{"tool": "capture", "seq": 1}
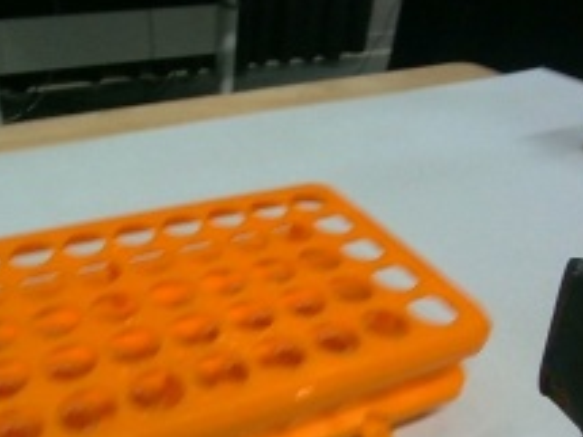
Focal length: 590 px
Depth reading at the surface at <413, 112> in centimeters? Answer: 55.8cm
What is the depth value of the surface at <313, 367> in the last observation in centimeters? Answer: 19.9cm
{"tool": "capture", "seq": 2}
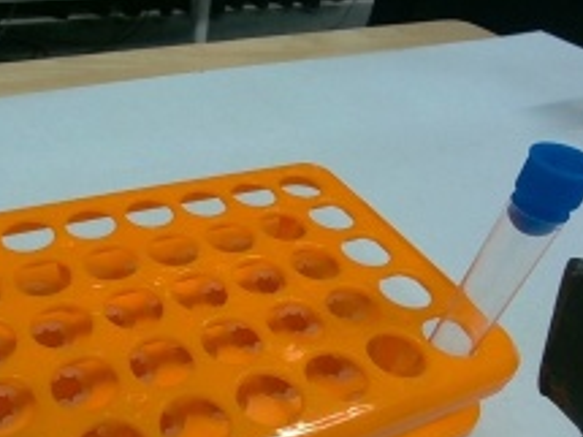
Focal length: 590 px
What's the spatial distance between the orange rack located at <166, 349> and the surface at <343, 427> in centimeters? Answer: 5.5cm
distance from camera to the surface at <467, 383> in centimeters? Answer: 18.4cm
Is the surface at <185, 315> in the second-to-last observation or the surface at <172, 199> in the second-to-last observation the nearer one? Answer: The surface at <185, 315> in the second-to-last observation
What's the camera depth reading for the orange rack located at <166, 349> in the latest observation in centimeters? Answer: 17.0cm
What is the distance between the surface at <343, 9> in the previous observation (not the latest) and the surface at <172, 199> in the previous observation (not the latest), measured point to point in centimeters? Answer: 242.2cm
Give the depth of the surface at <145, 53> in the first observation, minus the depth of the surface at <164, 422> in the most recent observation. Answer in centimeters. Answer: 167.5cm
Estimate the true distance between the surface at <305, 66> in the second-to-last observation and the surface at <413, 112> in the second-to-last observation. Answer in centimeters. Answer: 213.2cm
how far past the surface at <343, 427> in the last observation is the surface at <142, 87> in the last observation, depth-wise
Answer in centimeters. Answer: 24.6cm
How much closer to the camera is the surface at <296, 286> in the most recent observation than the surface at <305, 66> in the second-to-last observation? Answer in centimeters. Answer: 241.6cm
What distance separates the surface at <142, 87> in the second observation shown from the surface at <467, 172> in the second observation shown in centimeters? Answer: 22.2cm
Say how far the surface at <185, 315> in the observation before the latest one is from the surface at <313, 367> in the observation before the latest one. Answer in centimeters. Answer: 5.1cm
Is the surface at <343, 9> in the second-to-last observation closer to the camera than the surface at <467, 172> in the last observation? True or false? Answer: False
